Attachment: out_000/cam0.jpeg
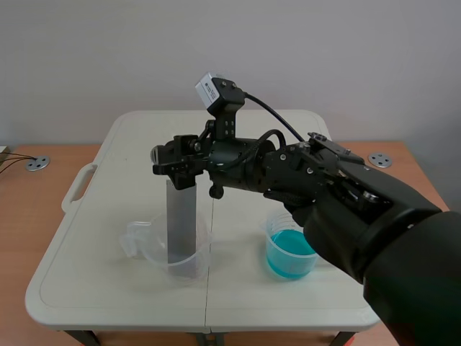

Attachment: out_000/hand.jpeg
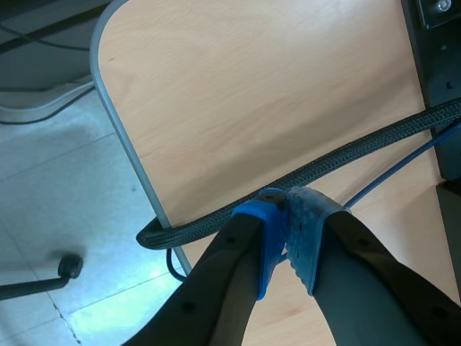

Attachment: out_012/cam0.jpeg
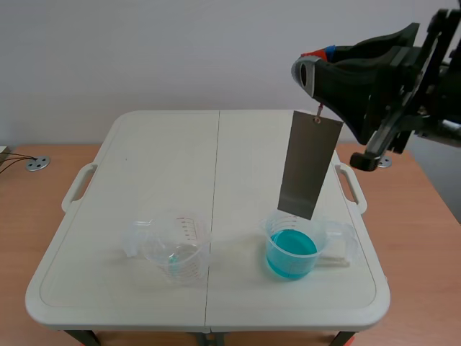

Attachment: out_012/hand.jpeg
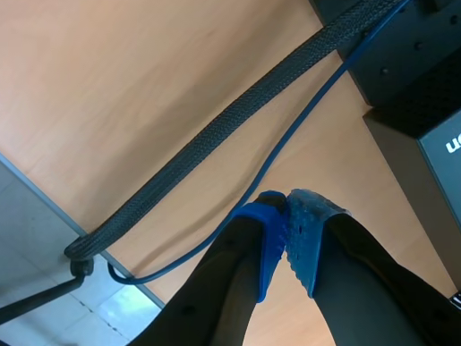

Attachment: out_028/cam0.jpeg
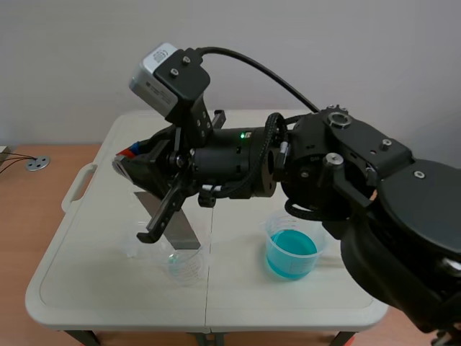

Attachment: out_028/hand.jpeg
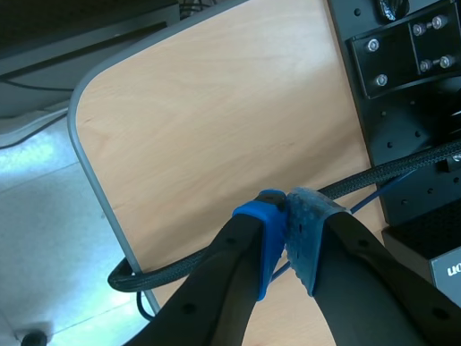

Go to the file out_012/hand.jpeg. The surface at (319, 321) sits 329mm from the camera.
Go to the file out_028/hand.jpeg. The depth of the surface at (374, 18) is 296mm.
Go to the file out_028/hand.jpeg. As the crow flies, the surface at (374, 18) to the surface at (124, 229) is 281mm.
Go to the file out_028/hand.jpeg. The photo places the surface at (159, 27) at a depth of 524mm.
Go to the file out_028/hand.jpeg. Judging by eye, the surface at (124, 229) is 311mm from the camera.
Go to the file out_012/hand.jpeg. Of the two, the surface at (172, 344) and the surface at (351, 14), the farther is the surface at (351, 14).
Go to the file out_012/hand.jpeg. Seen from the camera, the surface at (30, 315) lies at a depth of 1080mm.
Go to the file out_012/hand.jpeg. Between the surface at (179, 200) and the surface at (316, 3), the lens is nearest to the surface at (316, 3).
